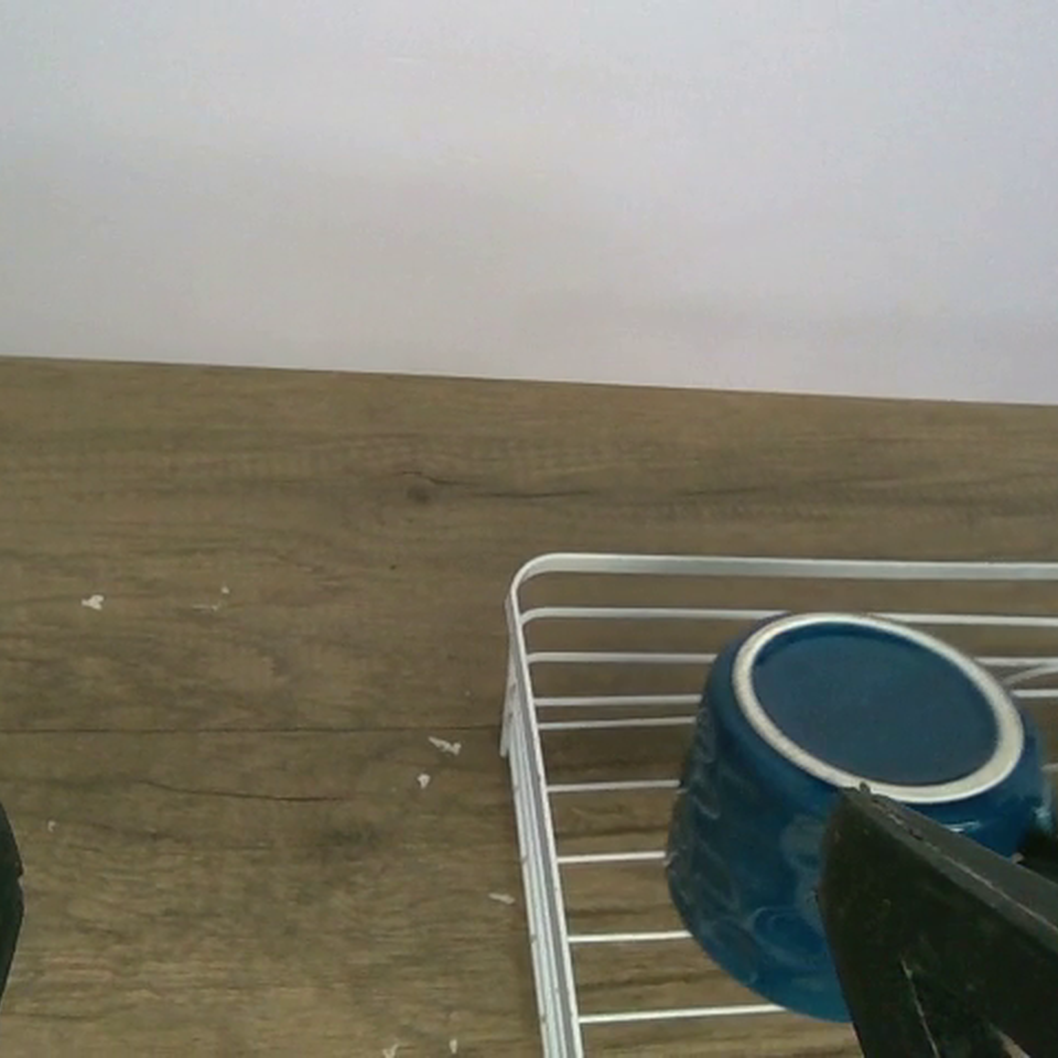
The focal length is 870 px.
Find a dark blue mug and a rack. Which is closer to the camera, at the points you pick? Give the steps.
Dark blue mug: pixel (823, 704), depth ≈ 23.2 cm
Rack: pixel (616, 633), depth ≈ 44.7 cm
Depths: 23.2 < 44.7
Closer: dark blue mug
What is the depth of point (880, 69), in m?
0.385
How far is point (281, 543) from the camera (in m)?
0.455
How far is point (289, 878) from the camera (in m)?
0.362
